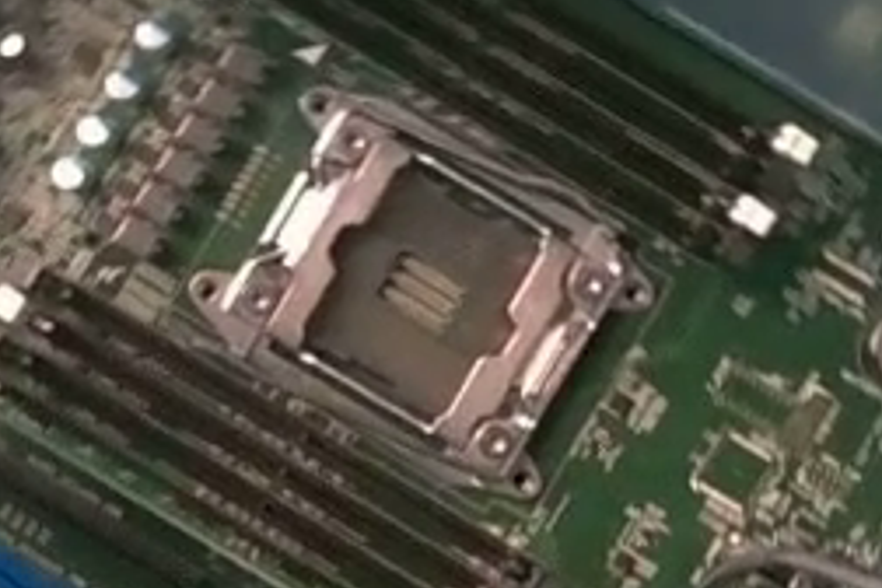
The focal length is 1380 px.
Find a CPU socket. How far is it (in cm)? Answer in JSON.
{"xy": [421, 274], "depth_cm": 35.3}
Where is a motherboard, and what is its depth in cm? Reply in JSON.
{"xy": [313, 309], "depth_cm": 34.6}
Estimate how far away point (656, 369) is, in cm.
35.2
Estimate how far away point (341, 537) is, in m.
0.35
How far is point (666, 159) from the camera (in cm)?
35.1
